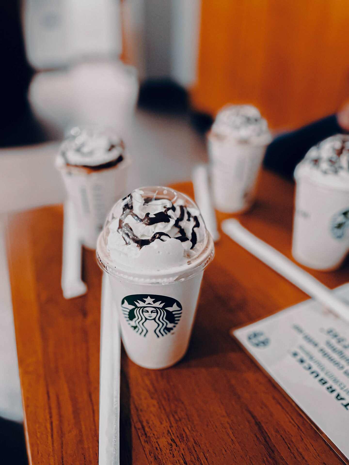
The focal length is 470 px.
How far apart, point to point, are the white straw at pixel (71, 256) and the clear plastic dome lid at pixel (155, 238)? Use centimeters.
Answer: 23.0 centimeters
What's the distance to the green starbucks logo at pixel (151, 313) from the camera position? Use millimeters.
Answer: 399 millimeters
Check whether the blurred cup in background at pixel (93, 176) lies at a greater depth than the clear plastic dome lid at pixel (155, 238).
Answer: yes
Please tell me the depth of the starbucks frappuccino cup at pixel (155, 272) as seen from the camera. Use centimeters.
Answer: 37.3 centimeters
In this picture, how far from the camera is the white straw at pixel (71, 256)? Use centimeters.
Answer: 57.6 centimeters
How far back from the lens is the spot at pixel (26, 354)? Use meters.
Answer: 0.456 meters
